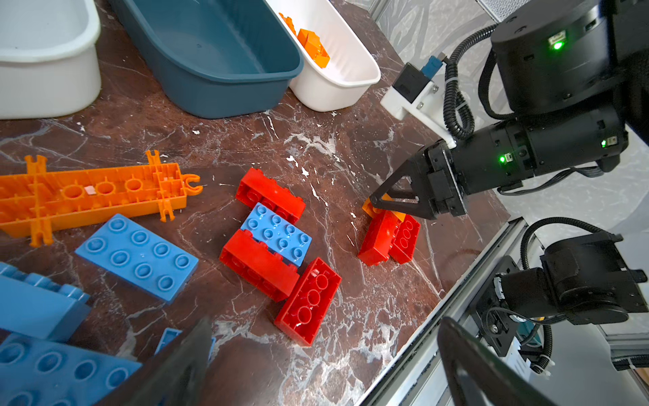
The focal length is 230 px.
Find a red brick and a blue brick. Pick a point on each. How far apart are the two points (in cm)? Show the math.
Red brick: at (308, 298), depth: about 20.7 cm
Blue brick: at (277, 233), depth: about 21.5 cm
Offset across the image: about 6.2 cm
Depth offset = 21.5 - 20.7 = 0.8 cm
Distance = sqrt(offset across the image^2 + depth offset^2) = sqrt(6.2^2 + 0.8^2) = 6.3 cm
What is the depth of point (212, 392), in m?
0.159
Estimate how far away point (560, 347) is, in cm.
39.4
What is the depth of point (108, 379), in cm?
12.6
